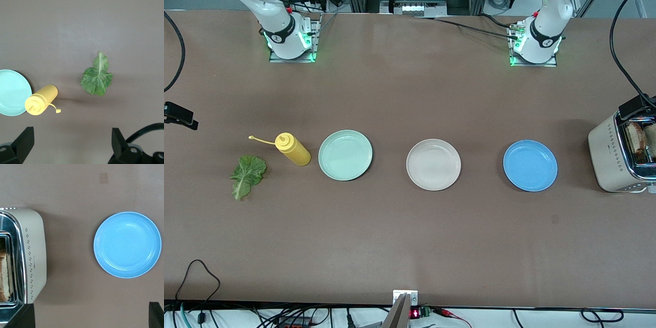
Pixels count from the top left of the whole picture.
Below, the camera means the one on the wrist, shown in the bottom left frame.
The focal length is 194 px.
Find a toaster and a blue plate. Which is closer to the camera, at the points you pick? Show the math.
Toaster: at (32, 256), depth ≈ 44.4 cm
Blue plate: at (127, 245), depth ≈ 57.6 cm
Depths: 44.4 < 57.6
Closer: toaster
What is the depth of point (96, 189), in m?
0.557
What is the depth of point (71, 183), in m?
0.552
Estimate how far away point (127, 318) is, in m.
0.621
